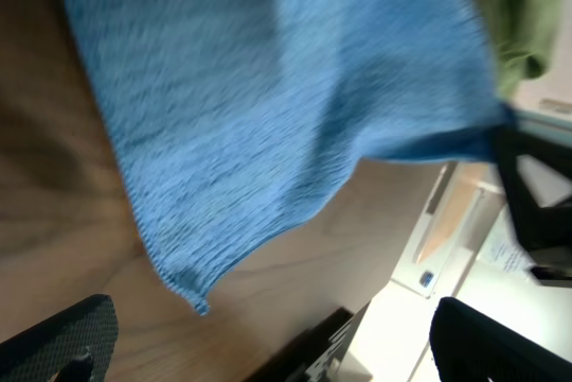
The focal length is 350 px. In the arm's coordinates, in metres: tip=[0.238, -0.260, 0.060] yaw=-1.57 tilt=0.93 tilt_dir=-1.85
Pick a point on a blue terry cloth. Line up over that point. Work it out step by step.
Blue terry cloth: pixel (257, 90)
Where the gripper would land: (111, 201)
Gap right in the picture ≈ 0.081 m
Gap up in the picture ≈ 0.020 m
Picture right, in the arm's axes = (cos(yaw), sin(yaw)) = (cos(-1.57), sin(-1.57)) = (0.001, -1.000)
Picture up, in the arm's axes = (-sin(yaw), cos(yaw)) = (1.000, 0.001)
Move = gap right · picture right + gap up · picture up = 0.081 · (0.001, -1.000) + 0.020 · (1.000, 0.001) = (0.020, -0.081) m
New position = tip + move = (0.238, -0.260) + (0.020, -0.081) = (0.258, -0.341) m
Length of the move = √(0.020² + (-0.081)²) = 0.083 m
Lined up before the move (within 0.02 m)? 0.083 ≥ 0.02, so no
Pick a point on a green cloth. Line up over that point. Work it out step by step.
Green cloth: pixel (523, 20)
Where the gripper would land: (111, 201)
Gap right in the picture ≈ 0.409 m
Gap up in the picture ≈ 0.008 m
Picture right, in the arm's axes = (cos(yaw), sin(yaw)) = (cos(-1.57), sin(-1.57)) = (0.001, -1.000)
Picture up, in the arm's axes = (-sin(yaw), cos(yaw)) = (1.000, 0.001)
Move = gap right · picture right + gap up · picture up = 0.409 · (0.001, -1.000) + 0.008 · (1.000, 0.001) = (0.008, -0.409) m
New position = tip + move = (0.238, -0.260) + (0.008, -0.409) = (0.246, -0.669) m
Length of the move = √(0.008² + (-0.409)²) = 0.409 m
Lined up before the move (within 0.02 m)? 0.409 ≥ 0.02, so no
